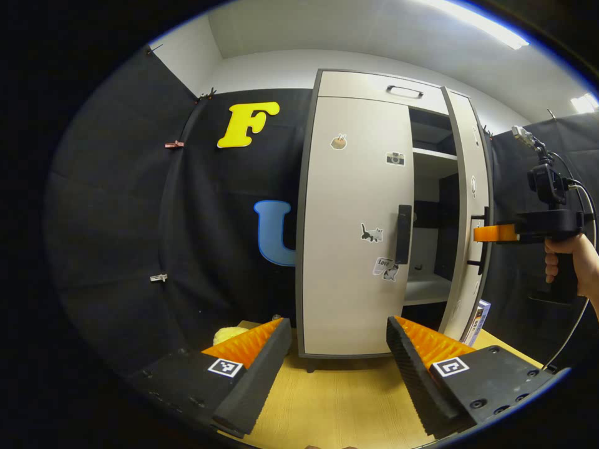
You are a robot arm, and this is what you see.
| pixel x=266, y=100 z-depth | 85.9 cm. |
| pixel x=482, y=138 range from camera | 34.5 cm. |
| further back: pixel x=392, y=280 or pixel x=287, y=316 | Pixel x=287, y=316. |
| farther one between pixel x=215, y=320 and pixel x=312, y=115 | Pixel x=215, y=320. |
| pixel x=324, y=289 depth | 45.1 cm. |
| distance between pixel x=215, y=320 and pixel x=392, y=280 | 95.9 cm. |
